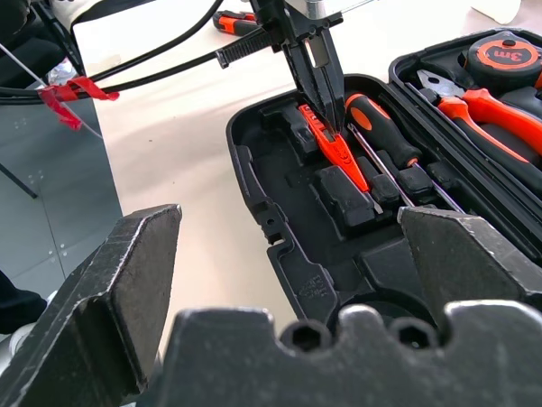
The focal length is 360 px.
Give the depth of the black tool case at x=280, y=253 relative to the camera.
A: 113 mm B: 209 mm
B
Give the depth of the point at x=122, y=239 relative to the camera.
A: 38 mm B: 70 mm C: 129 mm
B
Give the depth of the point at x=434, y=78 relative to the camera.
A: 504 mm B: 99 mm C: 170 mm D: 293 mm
D
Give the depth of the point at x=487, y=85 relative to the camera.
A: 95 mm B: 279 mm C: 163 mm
B
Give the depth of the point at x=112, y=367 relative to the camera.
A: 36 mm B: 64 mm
B
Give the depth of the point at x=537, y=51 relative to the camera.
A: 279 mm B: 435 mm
A
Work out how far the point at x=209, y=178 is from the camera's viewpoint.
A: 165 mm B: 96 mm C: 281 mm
C
